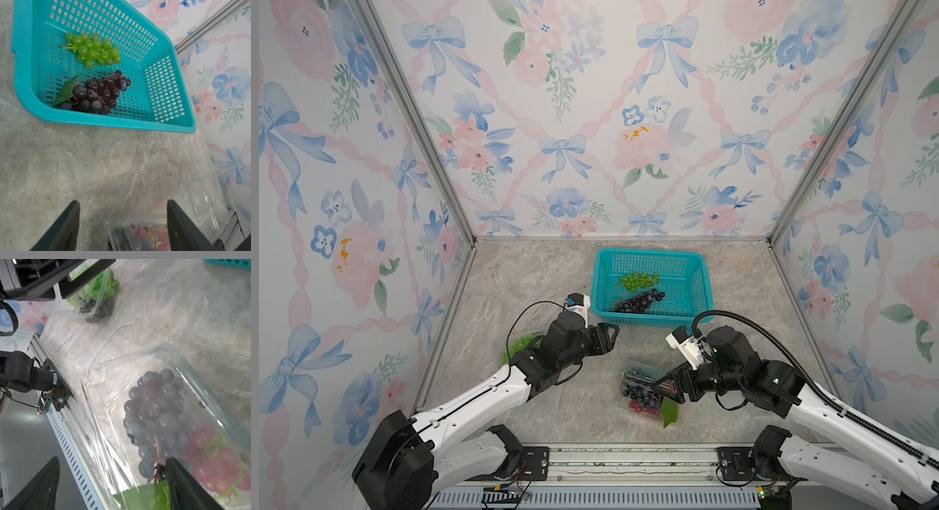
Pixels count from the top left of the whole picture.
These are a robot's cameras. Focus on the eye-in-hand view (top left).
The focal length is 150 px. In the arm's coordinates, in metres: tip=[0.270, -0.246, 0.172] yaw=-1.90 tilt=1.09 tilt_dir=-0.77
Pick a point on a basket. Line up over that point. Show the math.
Basket: pixel (22, 80)
Going straight down, the gripper lands at: (52, 203)
Offset right in the picture ≈ -0.074 m
Offset up in the picture ≈ 0.094 m
Picture right, in the arm's axes = (cos(yaw), sin(yaw)) = (cos(-1.90), sin(-1.90)) = (-0.323, -0.946)
Picture up, in the arm's axes = (-sin(yaw), cos(yaw)) = (0.946, -0.323)
Move = offset right * picture right + offset up * picture up = -0.074 * (-0.323, -0.946) + 0.094 * (0.946, -0.323) = (0.113, 0.040) m
Goal = tip + move = (0.270, -0.246) + (0.113, 0.040) = (0.383, -0.206) m
Length of the move = sqrt(0.113^2 + 0.040^2) = 0.120 m
Lined up before the move (within 0.02 m)? 0.120 >= 0.02, so no
